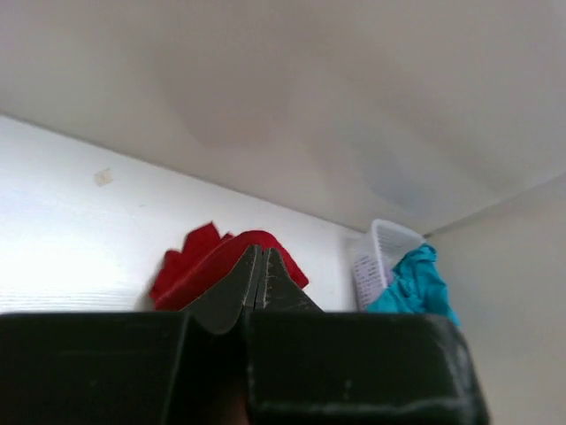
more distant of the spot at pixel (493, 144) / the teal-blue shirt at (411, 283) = the teal-blue shirt at (411, 283)
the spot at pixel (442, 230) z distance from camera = 1006mm
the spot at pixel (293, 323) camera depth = 34mm
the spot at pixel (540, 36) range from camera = 445mm
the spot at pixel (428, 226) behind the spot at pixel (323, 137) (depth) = 393mm
